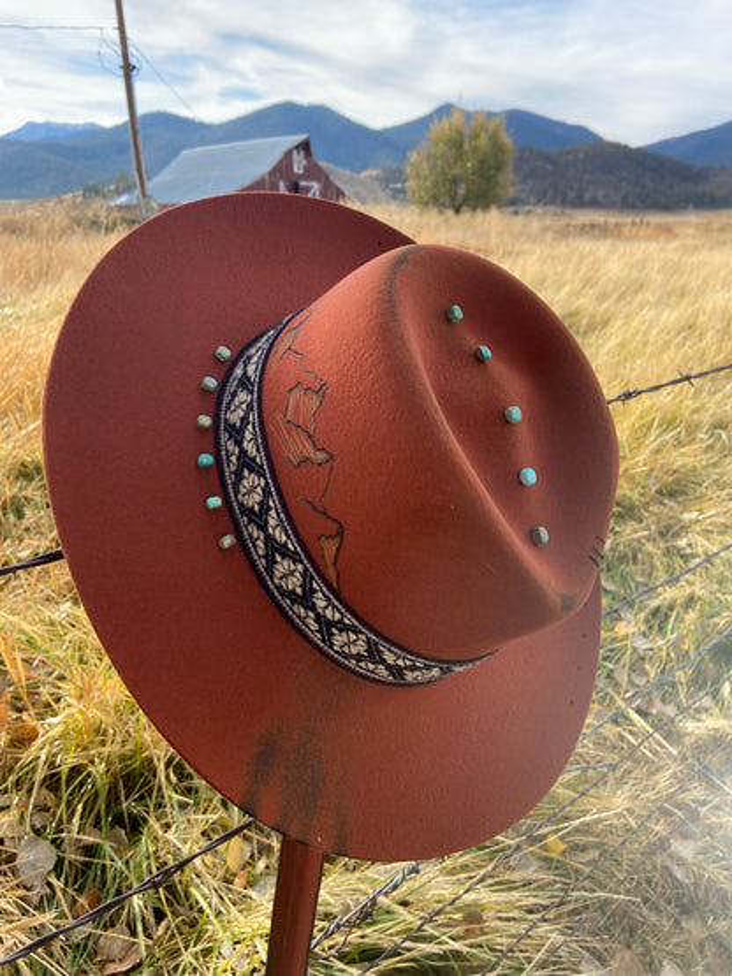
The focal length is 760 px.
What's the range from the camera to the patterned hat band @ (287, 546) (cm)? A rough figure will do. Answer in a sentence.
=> Seen from the camera, the patterned hat band @ (287, 546) lies at a depth of 36 centimeters.
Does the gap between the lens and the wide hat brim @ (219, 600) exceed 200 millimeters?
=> Yes
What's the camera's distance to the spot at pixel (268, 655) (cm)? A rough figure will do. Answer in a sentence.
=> The spot at pixel (268, 655) has a depth from the camera of 38 centimeters.
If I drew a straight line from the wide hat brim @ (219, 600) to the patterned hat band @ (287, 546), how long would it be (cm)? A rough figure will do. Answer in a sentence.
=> As the crow flies, the wide hat brim @ (219, 600) to the patterned hat band @ (287, 546) is 5 centimeters.
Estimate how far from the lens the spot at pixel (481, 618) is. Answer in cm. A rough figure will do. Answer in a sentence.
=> Relative to the camera, the spot at pixel (481, 618) sits at a depth of 35 centimeters.
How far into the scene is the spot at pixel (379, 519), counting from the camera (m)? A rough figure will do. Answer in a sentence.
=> The depth of the spot at pixel (379, 519) is 0.34 meters.
